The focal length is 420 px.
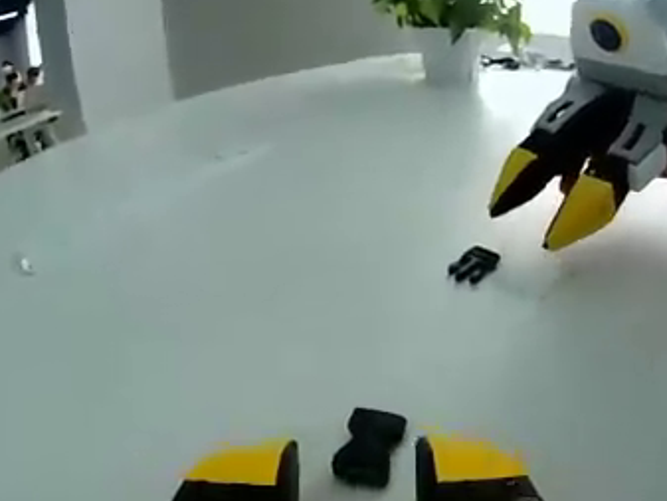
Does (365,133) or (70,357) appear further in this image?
(365,133)

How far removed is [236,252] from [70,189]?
0.326 meters

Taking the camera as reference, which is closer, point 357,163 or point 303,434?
point 303,434

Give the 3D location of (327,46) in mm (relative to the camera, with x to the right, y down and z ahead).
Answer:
(-42, -1256, 2381)

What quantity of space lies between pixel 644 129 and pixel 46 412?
36.7cm

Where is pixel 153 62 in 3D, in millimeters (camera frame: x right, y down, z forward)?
(-1145, -1183, 2295)

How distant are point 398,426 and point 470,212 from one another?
0.637 feet

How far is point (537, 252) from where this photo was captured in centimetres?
24.2

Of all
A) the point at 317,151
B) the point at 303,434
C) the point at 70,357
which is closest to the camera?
the point at 303,434

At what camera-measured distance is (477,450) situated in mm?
92

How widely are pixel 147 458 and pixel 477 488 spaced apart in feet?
0.414

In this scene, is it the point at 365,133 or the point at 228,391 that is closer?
the point at 228,391

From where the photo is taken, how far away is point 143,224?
32.8 cm

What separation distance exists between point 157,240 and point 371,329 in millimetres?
189

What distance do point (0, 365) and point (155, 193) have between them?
24.2cm

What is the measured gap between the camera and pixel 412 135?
1.587ft

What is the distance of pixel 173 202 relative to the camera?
1.191ft

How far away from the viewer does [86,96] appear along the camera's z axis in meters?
2.009

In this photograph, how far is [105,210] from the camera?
0.369 metres

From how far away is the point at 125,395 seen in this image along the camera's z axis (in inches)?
6.67

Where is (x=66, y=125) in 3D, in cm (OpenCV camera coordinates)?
(-170.9, -78.8, 220.4)

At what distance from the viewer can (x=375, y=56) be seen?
2.267m

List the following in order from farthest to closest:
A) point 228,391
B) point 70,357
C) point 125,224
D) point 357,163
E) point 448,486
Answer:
1. point 357,163
2. point 125,224
3. point 70,357
4. point 228,391
5. point 448,486
